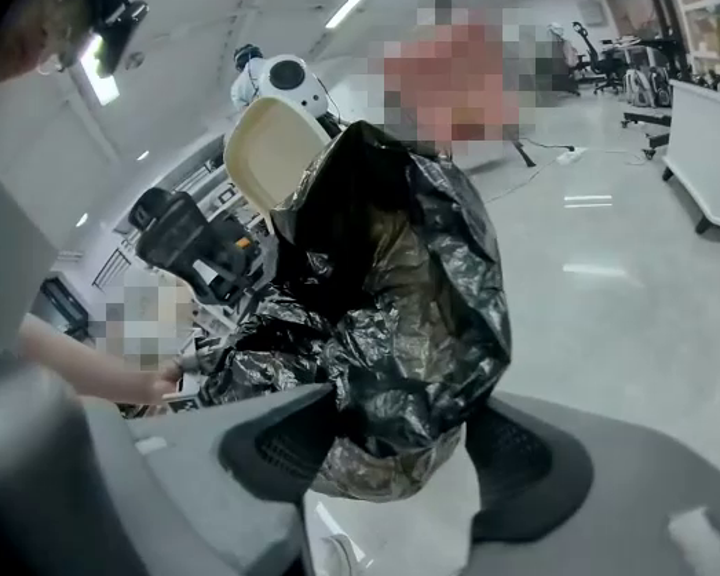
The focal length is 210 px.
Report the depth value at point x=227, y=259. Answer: Its depth is about 128.4 cm.
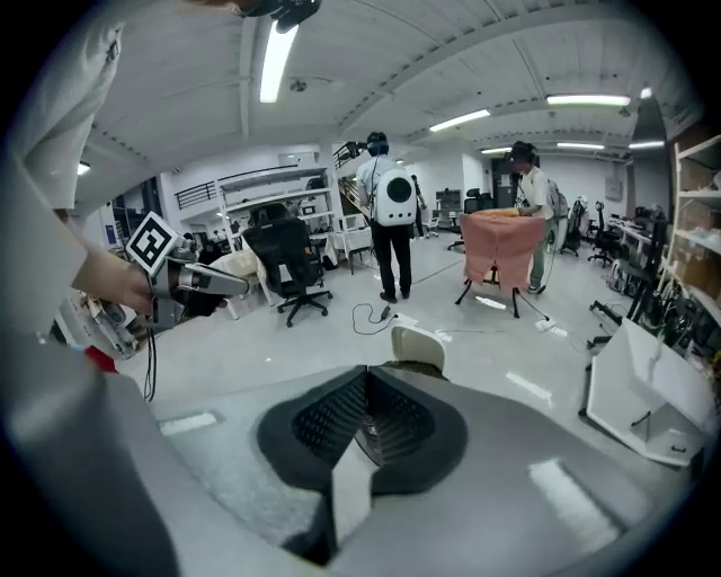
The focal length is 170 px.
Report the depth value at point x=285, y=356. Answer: Its depth is about 125.3 cm.
